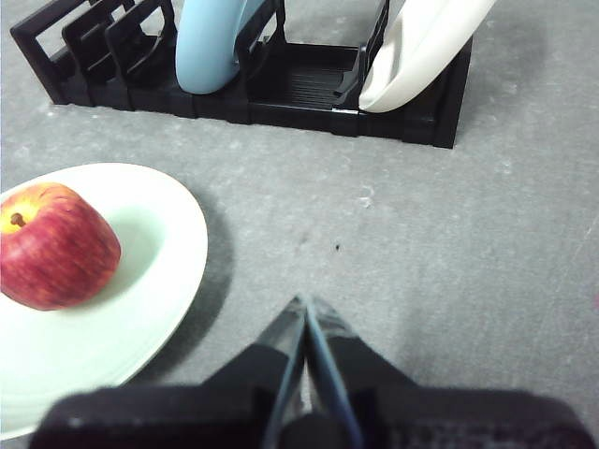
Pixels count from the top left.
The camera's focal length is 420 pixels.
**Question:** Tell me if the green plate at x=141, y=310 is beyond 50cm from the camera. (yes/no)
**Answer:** No

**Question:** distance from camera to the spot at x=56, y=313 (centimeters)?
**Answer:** 27.4cm

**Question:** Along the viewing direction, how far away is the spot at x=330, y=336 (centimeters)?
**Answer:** 10.0cm

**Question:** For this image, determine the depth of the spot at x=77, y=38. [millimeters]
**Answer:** 391mm

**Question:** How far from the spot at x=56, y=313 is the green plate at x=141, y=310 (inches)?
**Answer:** 2.2in

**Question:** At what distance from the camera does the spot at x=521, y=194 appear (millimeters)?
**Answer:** 302mm

